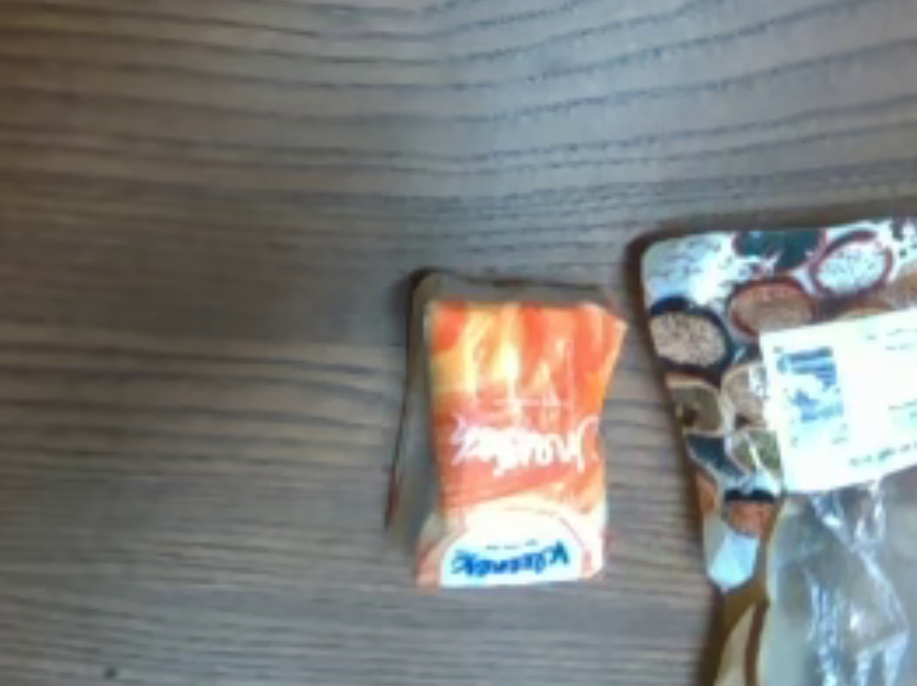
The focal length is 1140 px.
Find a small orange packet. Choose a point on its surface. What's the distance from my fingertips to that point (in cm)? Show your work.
Where the fingertips would meet: at (375, 623), depth ≈ 9.5 cm
Small orange packet: at (516, 341), depth ≈ 27.7 cm
Forward = object depth - fingertip depth = 27.7 - 9.5 = 18.2 cm
Right of the fingertips ≈ 3.2 cm
Down from the fingertips ≈ -0.5 cm
Straight-line distance = sqrt(forward^2 + right^2 + down^2) = sqrt(18.2^2 + 3.2^2 + (-0.5)^2) = 18.5 cm
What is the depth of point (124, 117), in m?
0.292
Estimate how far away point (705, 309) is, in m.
0.297
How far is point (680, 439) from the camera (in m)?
0.315
